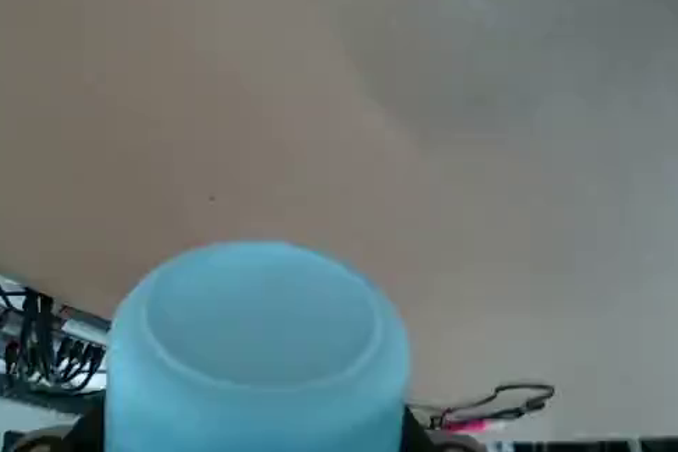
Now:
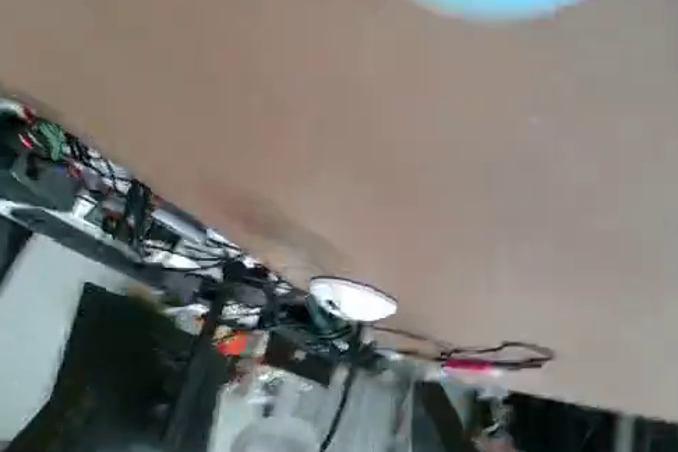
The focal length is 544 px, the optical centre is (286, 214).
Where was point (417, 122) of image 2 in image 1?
[323, 121]
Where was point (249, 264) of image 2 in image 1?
hidden
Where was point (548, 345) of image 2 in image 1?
[544, 378]
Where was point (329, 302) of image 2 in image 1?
hidden
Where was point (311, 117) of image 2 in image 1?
[198, 149]
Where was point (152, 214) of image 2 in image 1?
[63, 328]
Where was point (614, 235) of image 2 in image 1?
[588, 217]
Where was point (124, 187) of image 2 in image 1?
[19, 302]
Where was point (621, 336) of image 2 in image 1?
[622, 347]
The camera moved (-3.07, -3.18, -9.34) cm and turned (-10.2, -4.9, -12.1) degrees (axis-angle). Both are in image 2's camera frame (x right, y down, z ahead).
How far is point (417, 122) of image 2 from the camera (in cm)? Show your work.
Same point in image 1: (323, 121)
Lens distortion: small
Without the rotation = (323, 121) rotated by (10.2, 4.9, 12.1) degrees = (403, 32)
Shift in y = 32 − 122 = -90 px
Pixels from centre = 32 − 214 = -182 px
Depth = (focal length × move down − pixels from centre × move ahead) ÷ shift = (544 × (-3.18) − (-182) × (-9.34)) ÷ (-90) = (-1729.92 − 1699.88) ÷ (-90) = -3429.8 ÷ (-90) = 38.1 cm
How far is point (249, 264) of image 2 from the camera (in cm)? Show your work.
Same point in image 1: hidden, so can't triangulate
Depth by eye ≈ 90.5 cm
